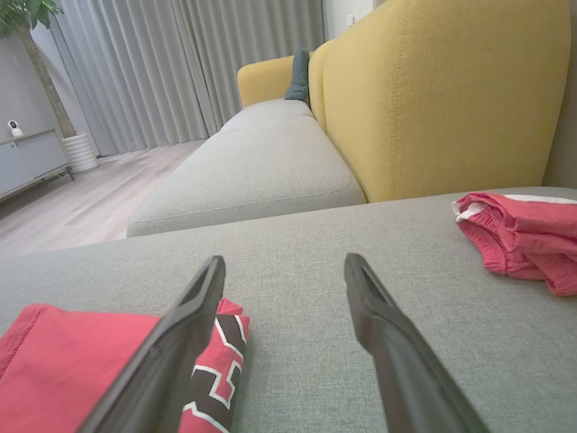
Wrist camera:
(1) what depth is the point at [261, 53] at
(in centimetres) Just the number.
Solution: 351.3
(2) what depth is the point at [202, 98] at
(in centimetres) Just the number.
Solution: 368.0
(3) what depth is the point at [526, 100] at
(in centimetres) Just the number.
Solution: 49.3
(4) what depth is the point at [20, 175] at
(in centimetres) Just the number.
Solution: 229.6
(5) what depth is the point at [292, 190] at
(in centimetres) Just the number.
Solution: 65.0
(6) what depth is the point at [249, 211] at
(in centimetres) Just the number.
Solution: 63.7
